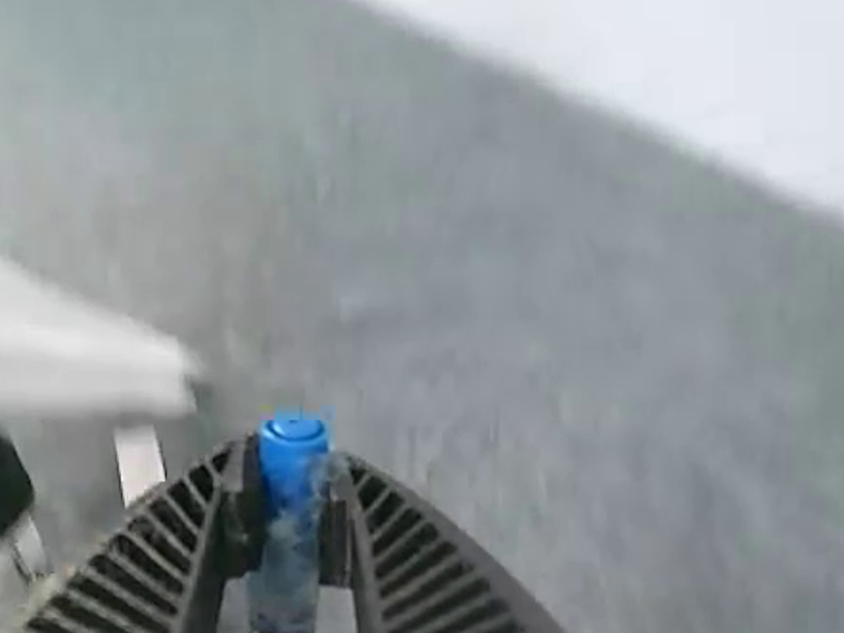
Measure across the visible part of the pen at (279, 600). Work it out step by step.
Physical span ≈ 1.0 cm
Edges: (251, 599), (318, 603)
Apparent span = √((318 - 251)² + (603 - 599)²) = 67 px
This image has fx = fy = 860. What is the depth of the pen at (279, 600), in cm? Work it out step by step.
Distance from the camera = focal length · physical span / apparent span = 860 · 1.0 / 67 = 12.8 cm
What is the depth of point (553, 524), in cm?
33.3
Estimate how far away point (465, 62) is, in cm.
48.8
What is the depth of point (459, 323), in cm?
38.6
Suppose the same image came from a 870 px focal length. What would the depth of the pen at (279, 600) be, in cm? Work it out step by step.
Distance from the camera = focal length · physical span / apparent span = 870 · 1.0 / 67 = 13.0 cm
